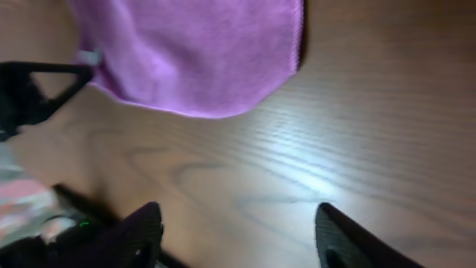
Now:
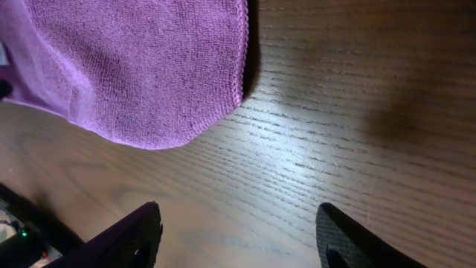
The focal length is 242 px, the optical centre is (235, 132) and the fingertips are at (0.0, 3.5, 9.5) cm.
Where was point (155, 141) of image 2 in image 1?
[226, 108]
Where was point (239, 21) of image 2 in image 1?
[296, 11]
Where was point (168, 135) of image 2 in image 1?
[237, 102]
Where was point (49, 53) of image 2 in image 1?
[139, 55]
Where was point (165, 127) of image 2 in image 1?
[235, 96]
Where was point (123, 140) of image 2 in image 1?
[199, 111]
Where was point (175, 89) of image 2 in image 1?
[244, 66]
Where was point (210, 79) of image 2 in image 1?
[273, 54]
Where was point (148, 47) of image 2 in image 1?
[223, 39]
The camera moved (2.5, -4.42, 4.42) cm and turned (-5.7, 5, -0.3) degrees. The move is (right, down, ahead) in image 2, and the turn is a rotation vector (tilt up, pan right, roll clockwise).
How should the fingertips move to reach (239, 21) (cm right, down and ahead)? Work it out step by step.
In image 1: (296, 11)
Lens distortion: small
With the camera's turn undone = (296, 11) rotated by (5.7, -5, 0.3) degrees = (277, -18)
Disparity in y = -18 − 21 = -39 px
Pixels from centre = -18 − 132 = -150 px
Depth = (focal length × move down − pixels from centre × move ahead) / disparity = (242 × (-4.42) − (-150) × 4.42) / (-39) = (-1069.64 − (-663)) / (-39) = -406.64 / (-39) = 10.4 cm
Right of the camera = (x − centre x) × depth / focal length = (239 − 235) × 10.4 / 242 = 0.2 cm
Down from the camera = (y − centre y) × depth / focal length = (21 − 132) × 10.4 / 242 = -4.8 cm
Offset = (right, down, depth) − fingertips = (0.2, -4.8, 10.4) − (0.0, 3.5, 9.5) = (0.2, -8.3, 0.9) cm
Between the fingers? no
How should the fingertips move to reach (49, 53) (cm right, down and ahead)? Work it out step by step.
In image 1: (139, 55)
Lens distortion: small
With the camera's turn undone = (139, 55) rotated by (5.7, -5, 0.3) degrees = (110, 23)
Disparity in x = 110 − 49 = 61 px
Pixels from centre = 110 − 235 = -125 px
Depth = (focal length × move right − pixels from centre × move ahead) / disparity = (242 × 2.5 − (-125) × 4.42) / 61 = (605 − (-552.5)) / 61 = 1157.5 / 61 = 19.0 cm
Right of the camera ≈ -14.8 cm
Down from the camera ≈ -6.3 cm
Offset = (right, down, depth) − fingertips = (-14.8, -6.3, 19.0) − (0.0, 3.5, 9.5) = (-14.8, -9.8, 9.5) cm
Between the fingers? no
